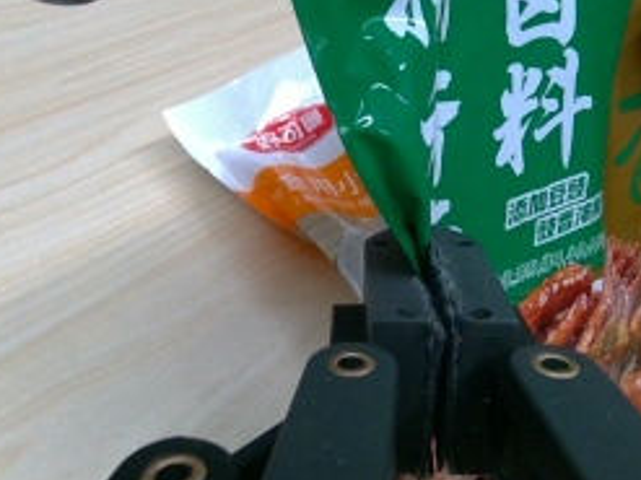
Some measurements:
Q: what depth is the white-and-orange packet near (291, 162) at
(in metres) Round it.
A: Approximately 0.25 m.
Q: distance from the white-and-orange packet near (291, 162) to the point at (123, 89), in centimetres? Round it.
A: I get 12 cm.
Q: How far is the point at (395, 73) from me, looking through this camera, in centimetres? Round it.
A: Roughly 8 cm from the viewpoint.
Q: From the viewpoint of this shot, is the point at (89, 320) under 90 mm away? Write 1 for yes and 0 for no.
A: 0
